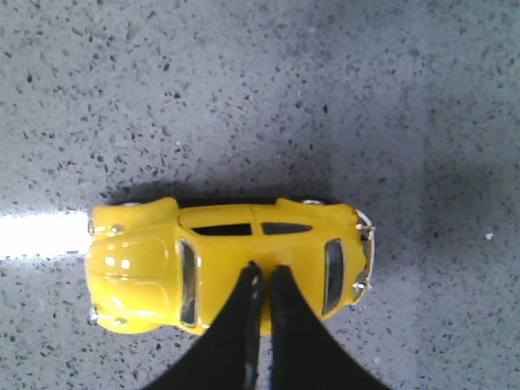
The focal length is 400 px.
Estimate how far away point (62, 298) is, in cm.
15.7
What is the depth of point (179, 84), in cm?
15.3
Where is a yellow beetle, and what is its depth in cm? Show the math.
Pixel: (166, 257)
Edge pixels: (85, 265), (372, 265)
Size in pixels = 372 - 85 = 287 px
True size ≈ 9.8 cm
Distance from the camera = focal length * true size / size in pixels = 400 * 9.8 / 287 = 13.7 cm
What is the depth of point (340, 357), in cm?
7.0
